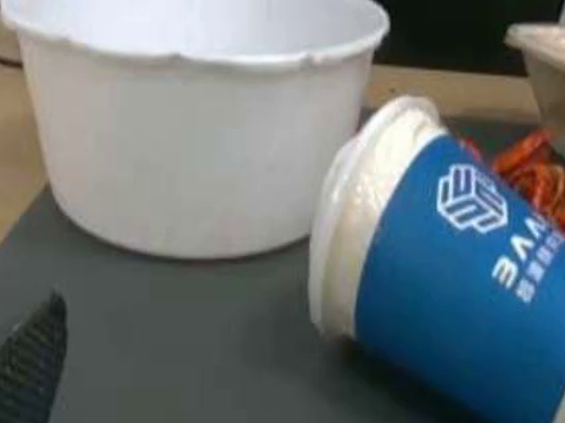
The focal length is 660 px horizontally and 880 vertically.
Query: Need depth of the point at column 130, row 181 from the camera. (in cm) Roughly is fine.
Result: roughly 34 cm
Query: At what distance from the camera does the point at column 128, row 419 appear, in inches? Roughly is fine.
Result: roughly 10 in
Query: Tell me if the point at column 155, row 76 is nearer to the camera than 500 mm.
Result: yep
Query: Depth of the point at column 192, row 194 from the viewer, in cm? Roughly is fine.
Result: roughly 34 cm
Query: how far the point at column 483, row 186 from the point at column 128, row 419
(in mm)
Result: roughly 155 mm
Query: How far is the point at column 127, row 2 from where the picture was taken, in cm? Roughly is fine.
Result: roughly 48 cm
